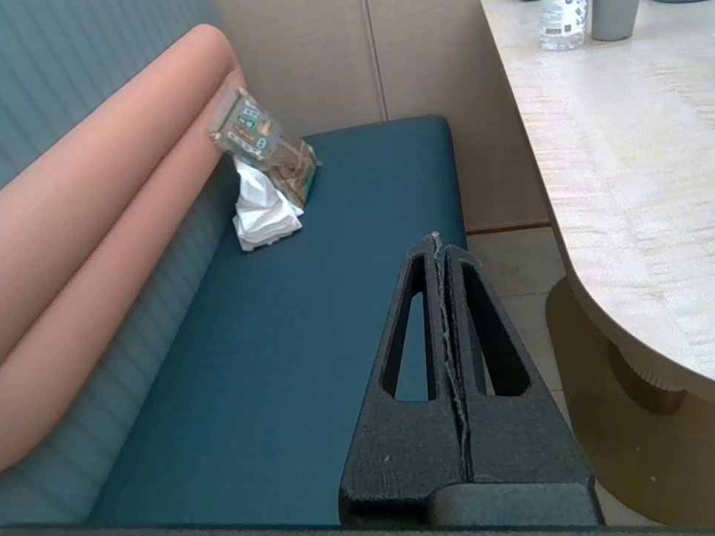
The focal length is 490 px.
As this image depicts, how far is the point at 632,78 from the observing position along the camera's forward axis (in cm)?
60.6

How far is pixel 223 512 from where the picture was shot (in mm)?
604

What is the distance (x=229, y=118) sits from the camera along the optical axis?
102.2cm

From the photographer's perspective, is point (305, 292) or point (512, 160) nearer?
point (305, 292)

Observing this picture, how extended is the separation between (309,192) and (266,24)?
0.462 metres

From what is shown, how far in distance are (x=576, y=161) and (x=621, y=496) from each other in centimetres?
73.0

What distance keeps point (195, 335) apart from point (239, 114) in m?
0.482

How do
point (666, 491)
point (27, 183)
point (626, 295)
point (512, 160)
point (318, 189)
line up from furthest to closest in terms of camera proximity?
point (512, 160) > point (318, 189) > point (666, 491) > point (27, 183) > point (626, 295)

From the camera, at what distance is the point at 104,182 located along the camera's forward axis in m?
0.683

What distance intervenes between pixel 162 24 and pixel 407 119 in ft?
2.102

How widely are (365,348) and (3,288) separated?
0.452m

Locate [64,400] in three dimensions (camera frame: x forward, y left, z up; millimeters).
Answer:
(576, 335, -152)

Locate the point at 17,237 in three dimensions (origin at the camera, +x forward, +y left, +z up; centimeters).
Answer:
(55.7, 37.3, 3.3)

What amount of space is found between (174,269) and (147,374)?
197 millimetres

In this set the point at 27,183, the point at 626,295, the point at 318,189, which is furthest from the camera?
the point at 318,189

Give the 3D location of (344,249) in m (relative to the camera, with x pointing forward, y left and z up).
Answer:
(0.950, 0.023, 0.037)

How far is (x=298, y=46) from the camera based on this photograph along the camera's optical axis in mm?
1268

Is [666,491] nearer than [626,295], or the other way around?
[626,295]

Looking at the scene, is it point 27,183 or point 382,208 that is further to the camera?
point 382,208

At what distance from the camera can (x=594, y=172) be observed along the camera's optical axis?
466 mm

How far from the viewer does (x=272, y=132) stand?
3.541 ft

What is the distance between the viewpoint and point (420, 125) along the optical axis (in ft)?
4.210

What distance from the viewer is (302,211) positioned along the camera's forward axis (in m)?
1.074
